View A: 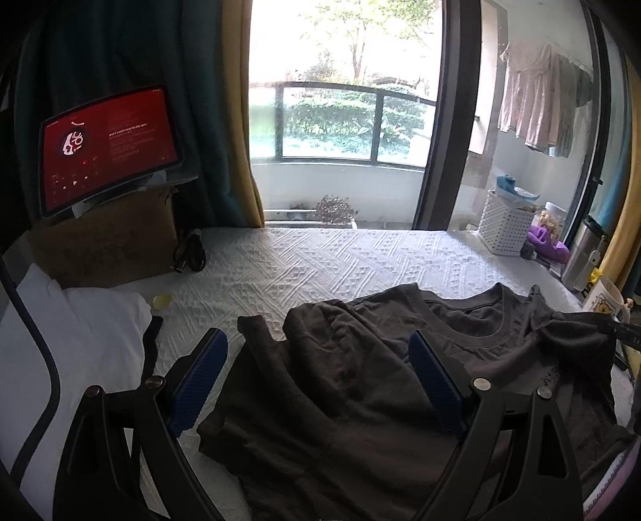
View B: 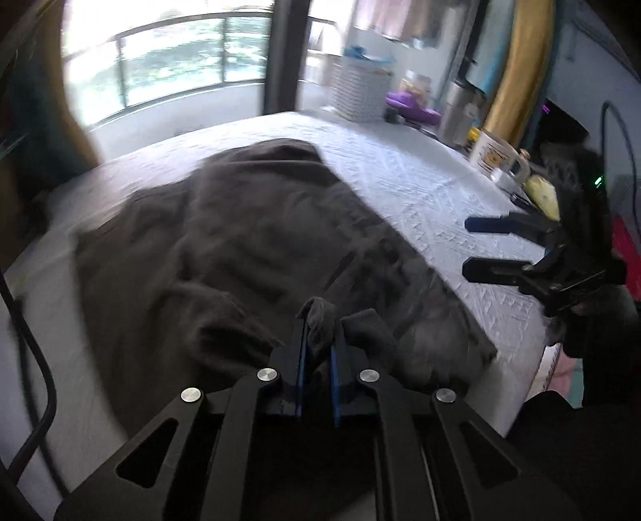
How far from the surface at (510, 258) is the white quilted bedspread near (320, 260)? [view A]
About 16.9 inches apart.
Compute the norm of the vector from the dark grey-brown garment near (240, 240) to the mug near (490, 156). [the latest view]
~19.2 inches
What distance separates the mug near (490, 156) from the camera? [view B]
The mug near (490, 156) sits about 14.4 inches away.
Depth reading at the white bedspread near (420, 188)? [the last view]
It's 12.5 inches away.
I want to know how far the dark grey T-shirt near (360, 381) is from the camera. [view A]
Estimated at 8.6 inches.
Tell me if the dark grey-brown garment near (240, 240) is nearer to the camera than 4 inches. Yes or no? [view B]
no
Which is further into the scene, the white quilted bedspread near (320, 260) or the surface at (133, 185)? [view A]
It would be the white quilted bedspread near (320, 260).
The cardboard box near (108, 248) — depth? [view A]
That's 10.1 inches.
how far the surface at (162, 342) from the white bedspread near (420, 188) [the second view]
Approximately 13.7 inches.
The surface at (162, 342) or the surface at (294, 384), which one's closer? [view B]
The nearer one is the surface at (294, 384).
